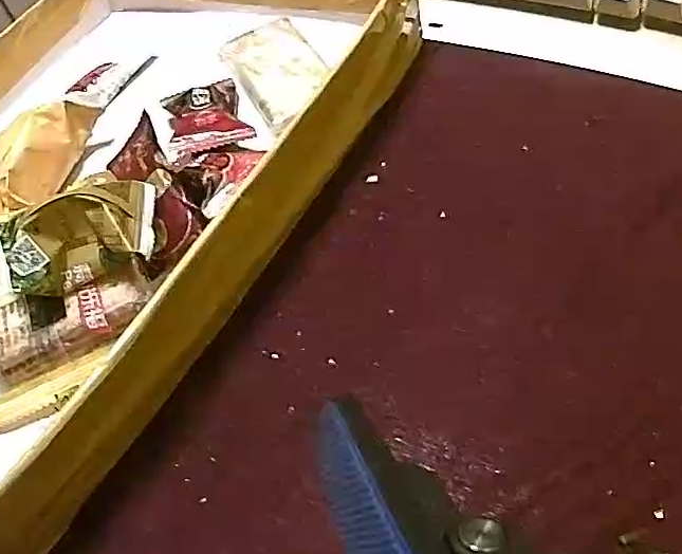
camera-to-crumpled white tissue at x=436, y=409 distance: no crumpled white tissue in view
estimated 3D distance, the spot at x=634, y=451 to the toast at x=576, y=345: no toast in view
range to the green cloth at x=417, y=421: green cloth not visible
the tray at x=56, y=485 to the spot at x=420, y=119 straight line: 20.0 centimeters
